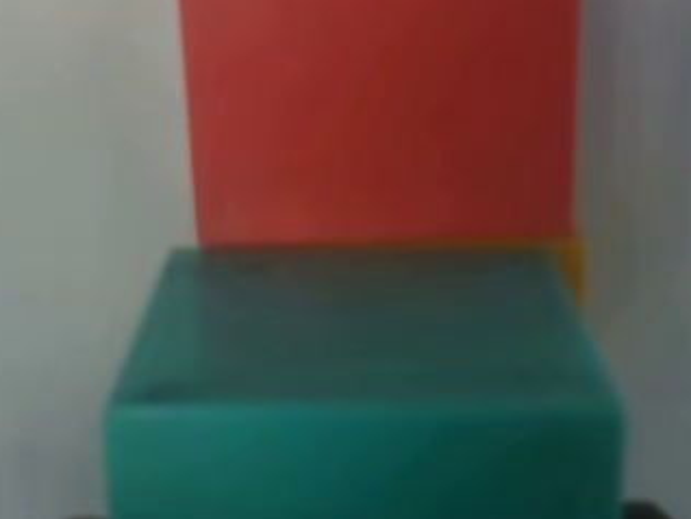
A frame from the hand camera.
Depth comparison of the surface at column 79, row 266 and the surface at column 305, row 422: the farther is the surface at column 79, row 266.
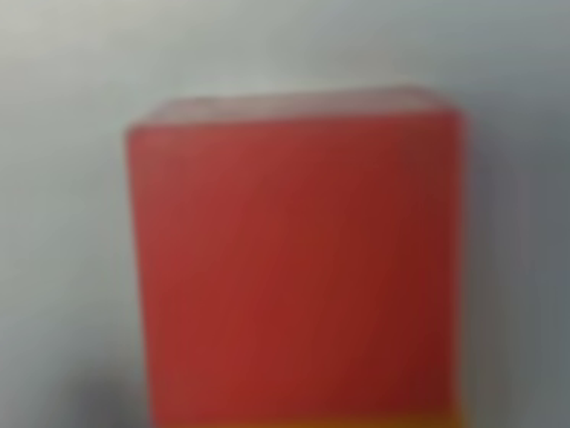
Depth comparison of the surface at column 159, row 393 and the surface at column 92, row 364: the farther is the surface at column 92, row 364.
